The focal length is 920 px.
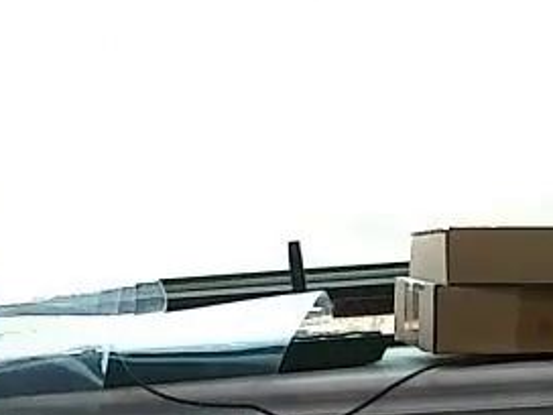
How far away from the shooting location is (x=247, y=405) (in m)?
0.650

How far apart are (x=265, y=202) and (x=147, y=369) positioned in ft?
1.239

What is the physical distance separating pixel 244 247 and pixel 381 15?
0.284m

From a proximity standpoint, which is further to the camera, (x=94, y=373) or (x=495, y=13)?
(x=495, y=13)

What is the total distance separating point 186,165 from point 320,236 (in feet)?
0.540

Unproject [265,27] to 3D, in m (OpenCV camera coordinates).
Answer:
(-0.012, -0.188, 0.999)

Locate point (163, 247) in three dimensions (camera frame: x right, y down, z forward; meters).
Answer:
(-0.124, 0.043, 1.011)

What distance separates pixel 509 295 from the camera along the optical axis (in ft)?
2.144

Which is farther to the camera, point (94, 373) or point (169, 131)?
point (169, 131)

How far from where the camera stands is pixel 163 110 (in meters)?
1.000

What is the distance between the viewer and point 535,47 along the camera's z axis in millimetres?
1006

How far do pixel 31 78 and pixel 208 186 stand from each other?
0.217 metres

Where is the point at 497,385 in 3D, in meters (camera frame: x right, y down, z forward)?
(0.155, 0.124, 0.639)

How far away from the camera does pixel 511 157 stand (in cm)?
101.2

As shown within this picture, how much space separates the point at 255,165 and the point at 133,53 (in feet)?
0.568

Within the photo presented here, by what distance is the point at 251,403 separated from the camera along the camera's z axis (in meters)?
0.650

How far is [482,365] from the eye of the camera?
656 mm

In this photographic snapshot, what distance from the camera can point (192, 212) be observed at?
1.009 meters

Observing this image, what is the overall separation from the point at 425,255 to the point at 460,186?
1.135 ft

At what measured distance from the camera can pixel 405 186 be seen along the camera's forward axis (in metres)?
1.009
